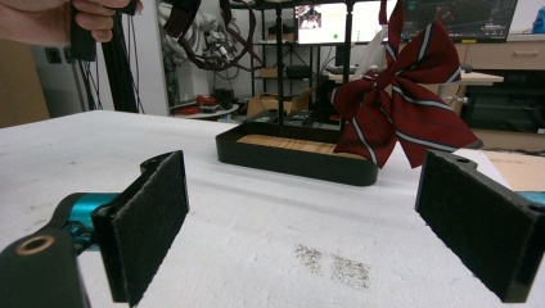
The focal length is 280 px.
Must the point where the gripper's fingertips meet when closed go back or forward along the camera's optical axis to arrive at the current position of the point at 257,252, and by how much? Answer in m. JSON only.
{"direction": "forward", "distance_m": 0.085}

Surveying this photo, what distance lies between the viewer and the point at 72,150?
40.1 centimetres

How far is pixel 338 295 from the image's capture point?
0.162 m

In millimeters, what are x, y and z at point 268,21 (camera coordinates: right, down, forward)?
(-50, -1504, 3162)

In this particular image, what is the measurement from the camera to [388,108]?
28.2 cm

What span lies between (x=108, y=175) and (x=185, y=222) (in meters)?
0.152

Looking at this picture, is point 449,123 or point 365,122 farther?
point 365,122

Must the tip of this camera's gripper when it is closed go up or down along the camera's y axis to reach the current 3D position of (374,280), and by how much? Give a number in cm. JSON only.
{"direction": "down", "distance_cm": 7.2}

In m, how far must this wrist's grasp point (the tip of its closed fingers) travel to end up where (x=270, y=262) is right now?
0.102

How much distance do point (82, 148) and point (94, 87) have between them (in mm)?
1128

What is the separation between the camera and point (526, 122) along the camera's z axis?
205.7 cm

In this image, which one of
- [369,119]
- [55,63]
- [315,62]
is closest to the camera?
[369,119]

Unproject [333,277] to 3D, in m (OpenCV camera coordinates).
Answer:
(0.038, 0.078, 0.175)

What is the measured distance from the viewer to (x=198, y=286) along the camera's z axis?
17.0 cm

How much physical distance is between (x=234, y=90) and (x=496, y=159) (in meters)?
3.300

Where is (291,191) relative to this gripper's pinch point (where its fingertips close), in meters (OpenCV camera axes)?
(0.010, 0.032, 0.167)

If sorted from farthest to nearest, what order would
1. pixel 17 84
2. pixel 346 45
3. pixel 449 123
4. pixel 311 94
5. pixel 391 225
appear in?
pixel 311 94, pixel 17 84, pixel 346 45, pixel 449 123, pixel 391 225

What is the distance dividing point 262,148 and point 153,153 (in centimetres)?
17.1

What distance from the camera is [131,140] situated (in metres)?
0.446

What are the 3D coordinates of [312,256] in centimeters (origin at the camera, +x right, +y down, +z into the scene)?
(2.8, 7.1, 19.3)

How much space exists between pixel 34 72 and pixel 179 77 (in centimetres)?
147.0

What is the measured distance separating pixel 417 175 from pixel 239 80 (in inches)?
130.53

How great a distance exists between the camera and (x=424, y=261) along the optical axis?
18.6 cm

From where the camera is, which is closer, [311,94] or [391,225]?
[391,225]

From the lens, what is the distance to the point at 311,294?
0.163 metres

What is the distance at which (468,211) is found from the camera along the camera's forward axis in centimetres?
7.7

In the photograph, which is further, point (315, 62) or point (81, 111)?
point (315, 62)
